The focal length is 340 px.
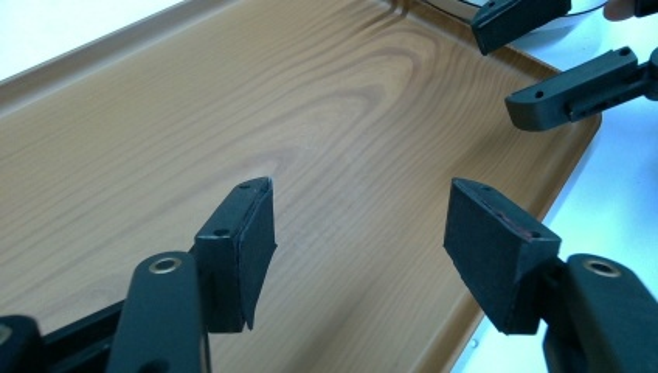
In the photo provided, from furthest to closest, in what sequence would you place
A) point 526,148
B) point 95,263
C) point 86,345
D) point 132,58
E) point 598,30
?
point 598,30 > point 132,58 > point 526,148 > point 95,263 > point 86,345

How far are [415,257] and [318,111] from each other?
0.104 m

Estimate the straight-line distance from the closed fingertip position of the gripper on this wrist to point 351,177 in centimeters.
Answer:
7.1

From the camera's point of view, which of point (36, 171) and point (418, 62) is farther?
point (418, 62)

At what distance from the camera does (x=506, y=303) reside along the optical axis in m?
0.075

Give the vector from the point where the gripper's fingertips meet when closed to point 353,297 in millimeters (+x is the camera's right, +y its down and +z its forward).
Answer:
(1, 42, 36)

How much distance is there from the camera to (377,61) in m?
0.235

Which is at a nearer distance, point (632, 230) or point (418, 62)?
point (632, 230)

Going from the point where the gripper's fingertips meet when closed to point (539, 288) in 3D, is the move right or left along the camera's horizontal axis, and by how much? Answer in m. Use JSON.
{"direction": "right", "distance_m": 0.036}

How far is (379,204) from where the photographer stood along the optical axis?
6.92 inches

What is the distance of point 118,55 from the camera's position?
220 millimetres

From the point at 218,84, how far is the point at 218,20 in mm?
68

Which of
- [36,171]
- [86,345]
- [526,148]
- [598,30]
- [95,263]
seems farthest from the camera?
[598,30]

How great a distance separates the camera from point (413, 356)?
0.454ft

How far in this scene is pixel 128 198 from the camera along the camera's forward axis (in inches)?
6.64

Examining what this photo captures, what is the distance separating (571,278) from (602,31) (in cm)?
30.9

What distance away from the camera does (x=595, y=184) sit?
0.193m

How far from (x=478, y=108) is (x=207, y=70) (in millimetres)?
178

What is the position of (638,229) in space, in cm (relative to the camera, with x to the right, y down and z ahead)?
(16.6, 2.3, 17.9)

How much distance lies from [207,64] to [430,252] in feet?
0.598

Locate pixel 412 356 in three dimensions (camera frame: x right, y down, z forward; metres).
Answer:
(0.034, 0.070, 0.138)

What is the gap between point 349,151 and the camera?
7.57 inches

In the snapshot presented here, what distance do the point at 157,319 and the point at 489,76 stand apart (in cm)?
24.7

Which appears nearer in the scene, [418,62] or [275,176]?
[275,176]

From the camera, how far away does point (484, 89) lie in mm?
226

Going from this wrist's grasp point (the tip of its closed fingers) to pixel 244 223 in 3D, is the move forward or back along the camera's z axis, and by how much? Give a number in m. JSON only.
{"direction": "back", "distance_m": 0.035}

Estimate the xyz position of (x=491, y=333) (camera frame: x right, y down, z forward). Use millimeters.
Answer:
(71, 64, 147)
